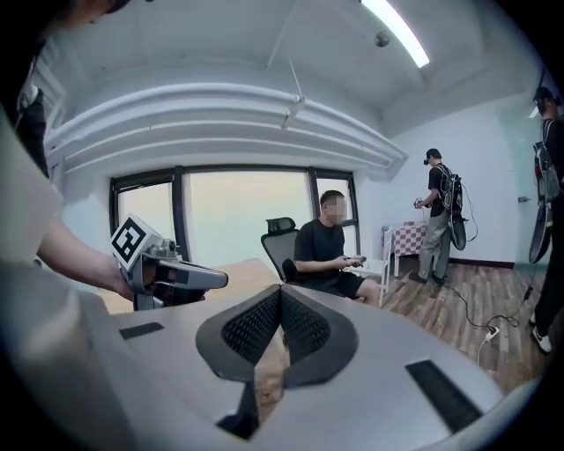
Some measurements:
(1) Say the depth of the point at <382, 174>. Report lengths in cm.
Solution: 224.8
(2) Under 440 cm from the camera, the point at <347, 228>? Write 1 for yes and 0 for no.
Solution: 1
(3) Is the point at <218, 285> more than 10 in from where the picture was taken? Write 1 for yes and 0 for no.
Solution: 0
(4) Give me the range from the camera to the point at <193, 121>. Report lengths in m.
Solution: 0.814
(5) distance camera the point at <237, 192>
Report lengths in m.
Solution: 1.445
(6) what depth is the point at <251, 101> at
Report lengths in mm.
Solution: 789
